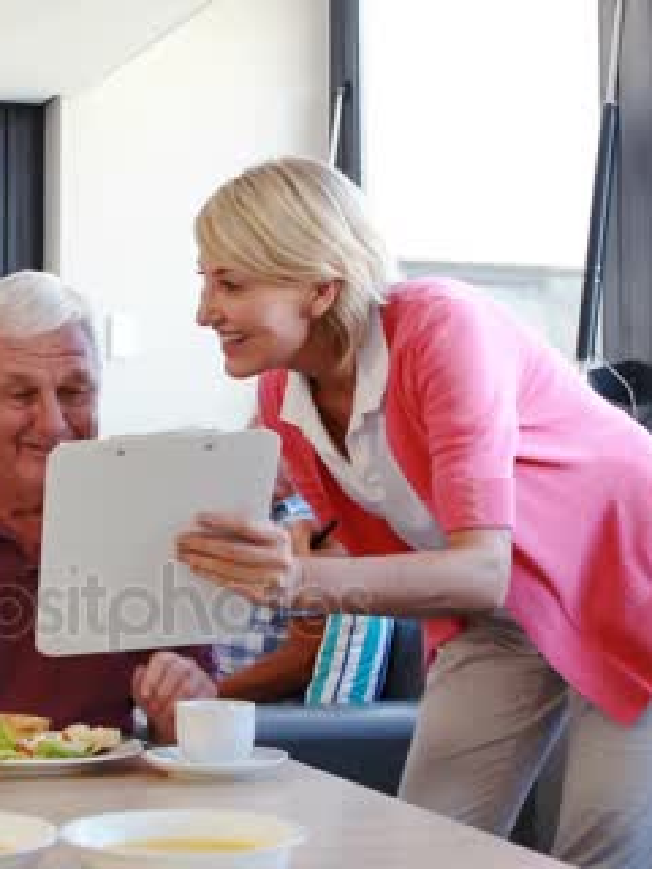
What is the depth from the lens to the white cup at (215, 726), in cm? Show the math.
Edge pixels: (174, 730), (256, 730)
Actual span across the line of sight ≈ 7.5 cm
Span in the image = 256 - 174 = 82 px
Focal length ≈ 1710 px
Depth = focal length × actual span / span in the image = 1710 × 7.5 / 82 = 156.4 cm
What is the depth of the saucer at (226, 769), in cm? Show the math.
Edge pixels: (142, 759), (290, 758)
Actual span across the line of sight ≈ 13.5 cm
Span in the image = √((290 - 142)² + (759 - 758)²) = 148 px
Depth = focal length × actual span / span in the image = 1710 × 13.5 / 148 = 156.0 cm
